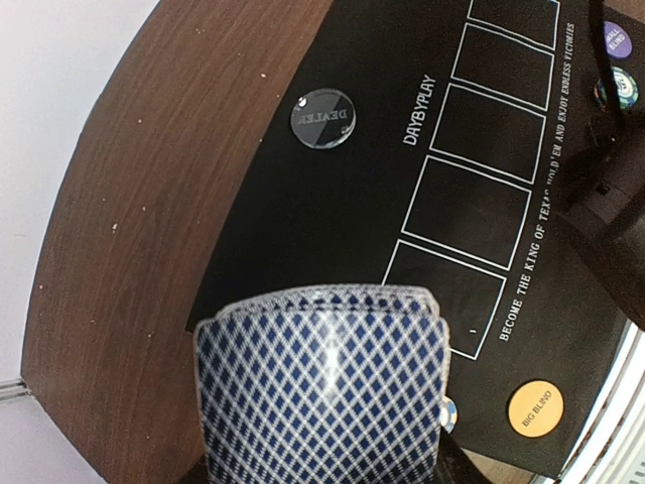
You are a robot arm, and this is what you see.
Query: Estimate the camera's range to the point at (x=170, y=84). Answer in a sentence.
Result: Measured from the camera, the point at (x=170, y=84) is 36.0 centimetres away.
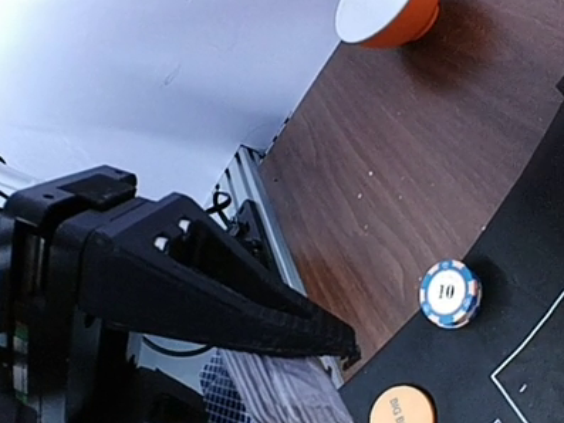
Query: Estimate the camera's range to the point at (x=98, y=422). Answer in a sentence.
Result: Measured from the camera, the point at (x=98, y=422) is 14.8 centimetres away.
